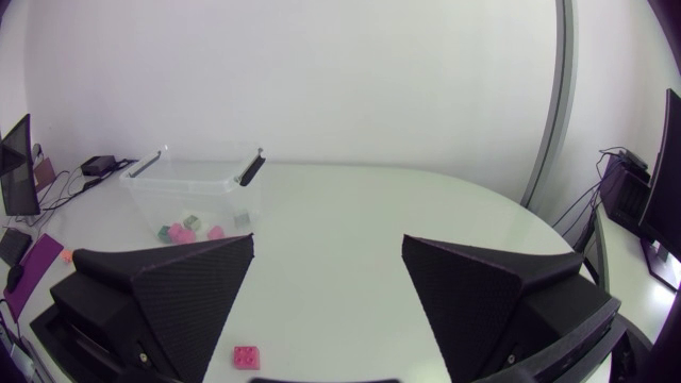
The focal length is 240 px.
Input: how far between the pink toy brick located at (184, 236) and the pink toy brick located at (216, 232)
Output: 9.5 centimetres
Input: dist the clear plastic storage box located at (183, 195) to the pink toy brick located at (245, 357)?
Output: 26.5 centimetres
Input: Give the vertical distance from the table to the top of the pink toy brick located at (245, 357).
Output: 2.2 centimetres
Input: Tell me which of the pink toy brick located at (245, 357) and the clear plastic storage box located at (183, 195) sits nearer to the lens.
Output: the pink toy brick
